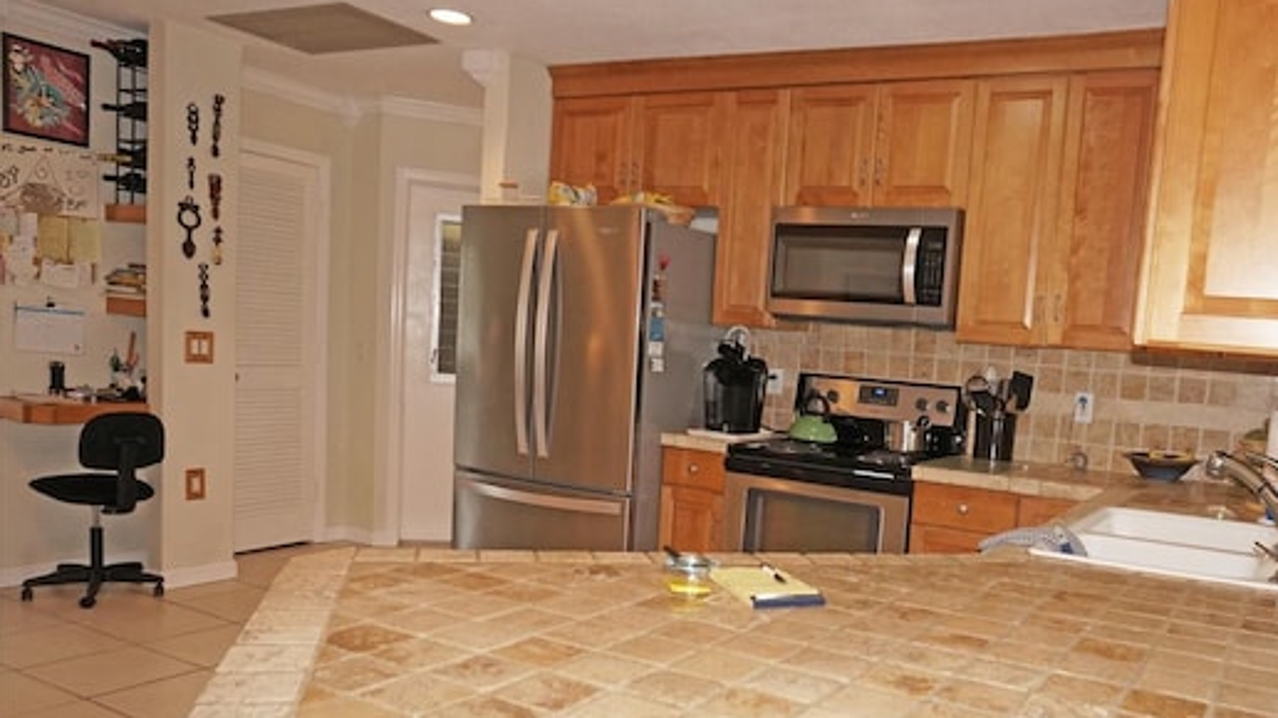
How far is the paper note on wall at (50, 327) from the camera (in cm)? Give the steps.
Edge pixels: (13, 328), (85, 333)
True span ~ 31.6 cm
Span in pixels = sqrt((85 - 13)**2 + (333 - 328)**2) = 72 px
Focal length ~ 1020 px
Depth = focal length * true span / span in pixels = 1020 * 31.6 / 72 = 447.7 cm
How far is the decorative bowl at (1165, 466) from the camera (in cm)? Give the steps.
Edge pixels: (1125, 457), (1198, 463)
True span ~ 25.6 cm
Span in pixels = sqrt((1198 - 1125)**2 + (463 - 457)**2) = 73 px
Depth = focal length * true span / span in pixels = 1020 * 25.6 / 73 = 357.7 cm
